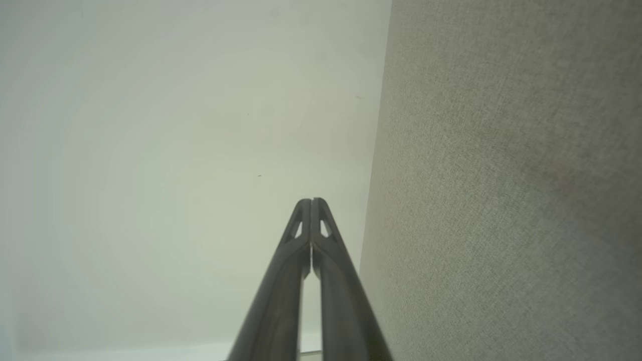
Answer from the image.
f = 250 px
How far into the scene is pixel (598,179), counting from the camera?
roughly 4.2 inches

